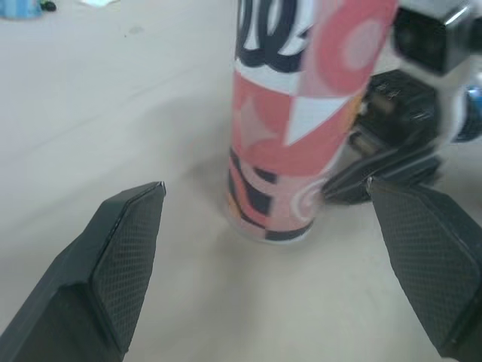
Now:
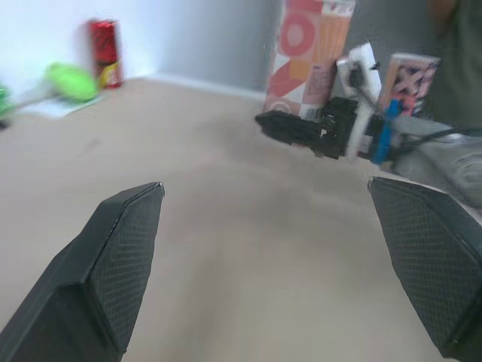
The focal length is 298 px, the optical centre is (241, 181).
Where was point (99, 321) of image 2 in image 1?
on the gripper
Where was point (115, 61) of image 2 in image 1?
out of view
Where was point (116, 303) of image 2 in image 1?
on the gripper
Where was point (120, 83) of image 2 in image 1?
out of view
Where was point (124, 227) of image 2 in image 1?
on the gripper
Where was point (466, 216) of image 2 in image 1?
on the gripper
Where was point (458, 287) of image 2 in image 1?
on the gripper
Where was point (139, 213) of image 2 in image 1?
on the gripper
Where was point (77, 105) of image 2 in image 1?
out of view
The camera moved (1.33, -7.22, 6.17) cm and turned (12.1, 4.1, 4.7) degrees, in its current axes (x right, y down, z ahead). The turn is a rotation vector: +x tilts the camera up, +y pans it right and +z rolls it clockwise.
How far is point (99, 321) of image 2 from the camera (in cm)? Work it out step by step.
Match in image 1: it moves with the camera, so can't triangulate
Estimated depth: about 6.0 cm
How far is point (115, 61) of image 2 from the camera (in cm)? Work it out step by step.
Match in image 1: out of view, so can't triangulate
Estimated depth: about 67.6 cm
